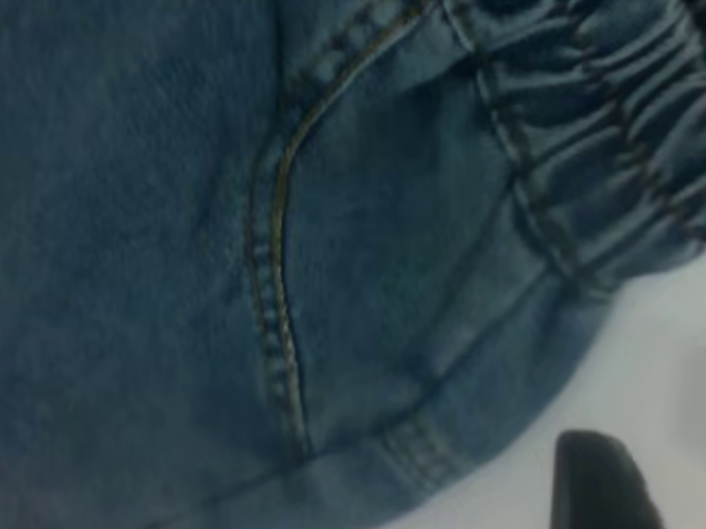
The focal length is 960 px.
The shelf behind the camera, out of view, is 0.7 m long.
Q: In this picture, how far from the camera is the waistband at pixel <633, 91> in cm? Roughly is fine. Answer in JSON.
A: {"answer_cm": 19}
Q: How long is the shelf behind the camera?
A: The shelf is 0.7 m long.
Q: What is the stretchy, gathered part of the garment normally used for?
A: Keeping it snug when worn
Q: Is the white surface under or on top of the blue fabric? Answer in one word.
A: Under
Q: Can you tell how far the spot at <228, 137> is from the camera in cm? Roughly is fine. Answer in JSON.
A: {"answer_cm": 23}
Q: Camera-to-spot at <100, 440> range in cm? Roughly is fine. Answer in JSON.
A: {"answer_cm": 27}
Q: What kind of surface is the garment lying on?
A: A plain white surface
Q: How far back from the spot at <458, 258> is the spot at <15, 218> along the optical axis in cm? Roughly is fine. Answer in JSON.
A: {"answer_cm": 5}
